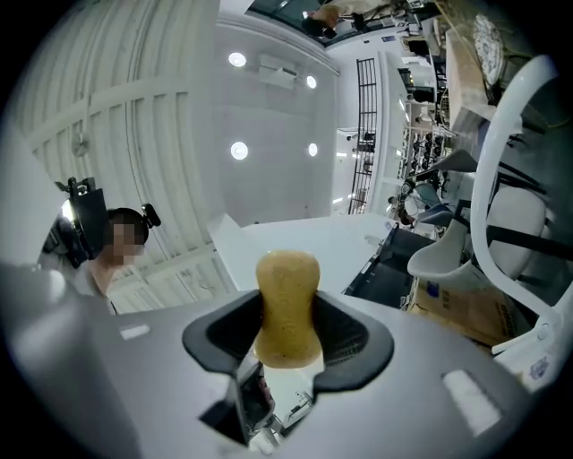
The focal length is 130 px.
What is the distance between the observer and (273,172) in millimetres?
5208

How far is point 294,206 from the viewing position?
21.343ft

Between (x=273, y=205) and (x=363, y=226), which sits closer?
(x=363, y=226)

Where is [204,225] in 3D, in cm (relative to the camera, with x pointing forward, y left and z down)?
(154.1, 106.6, -0.3)

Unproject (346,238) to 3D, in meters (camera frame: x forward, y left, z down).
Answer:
(2.500, -1.121, 0.239)

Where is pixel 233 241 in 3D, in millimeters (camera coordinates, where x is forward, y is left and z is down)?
(939, 408, 116)

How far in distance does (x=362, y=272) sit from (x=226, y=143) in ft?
16.046

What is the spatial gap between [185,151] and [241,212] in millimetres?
3992

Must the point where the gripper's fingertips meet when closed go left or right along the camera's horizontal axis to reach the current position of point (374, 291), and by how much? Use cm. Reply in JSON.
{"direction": "right", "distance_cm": 53.5}

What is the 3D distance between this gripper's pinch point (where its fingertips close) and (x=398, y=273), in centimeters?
111.2

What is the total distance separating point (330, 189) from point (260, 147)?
4.180 meters

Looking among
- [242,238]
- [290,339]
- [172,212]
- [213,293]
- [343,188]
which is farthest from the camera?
[343,188]

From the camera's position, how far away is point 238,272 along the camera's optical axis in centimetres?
67.6

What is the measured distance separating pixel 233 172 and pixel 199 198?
11.506ft

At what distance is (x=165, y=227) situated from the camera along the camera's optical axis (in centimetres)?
124.1

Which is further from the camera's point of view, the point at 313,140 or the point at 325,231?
the point at 313,140

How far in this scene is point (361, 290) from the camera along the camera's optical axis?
0.737 meters

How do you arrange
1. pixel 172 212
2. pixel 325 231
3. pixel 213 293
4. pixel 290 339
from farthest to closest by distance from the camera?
pixel 325 231 > pixel 213 293 > pixel 172 212 > pixel 290 339

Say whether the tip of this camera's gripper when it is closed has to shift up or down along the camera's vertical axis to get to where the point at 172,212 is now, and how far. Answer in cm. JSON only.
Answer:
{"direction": "up", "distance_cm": 20.7}

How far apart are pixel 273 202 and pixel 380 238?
436.6 cm

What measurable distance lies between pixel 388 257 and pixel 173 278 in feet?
8.330

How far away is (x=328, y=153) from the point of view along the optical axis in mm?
6014

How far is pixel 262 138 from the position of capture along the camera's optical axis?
4.388 meters

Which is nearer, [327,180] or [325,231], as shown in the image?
[325,231]

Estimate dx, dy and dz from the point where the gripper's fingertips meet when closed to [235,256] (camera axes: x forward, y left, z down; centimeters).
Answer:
(67.9, 32.6, 13.8)

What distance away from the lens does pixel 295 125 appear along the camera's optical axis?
4781mm

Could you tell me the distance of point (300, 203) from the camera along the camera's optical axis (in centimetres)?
665.0
